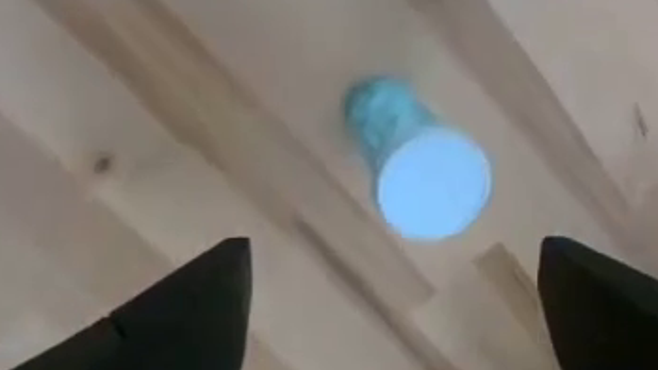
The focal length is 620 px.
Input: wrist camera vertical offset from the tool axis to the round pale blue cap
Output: Up: 4 mm
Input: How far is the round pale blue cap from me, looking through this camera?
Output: ~139 mm
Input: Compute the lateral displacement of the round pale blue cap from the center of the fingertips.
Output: Right: 7 mm
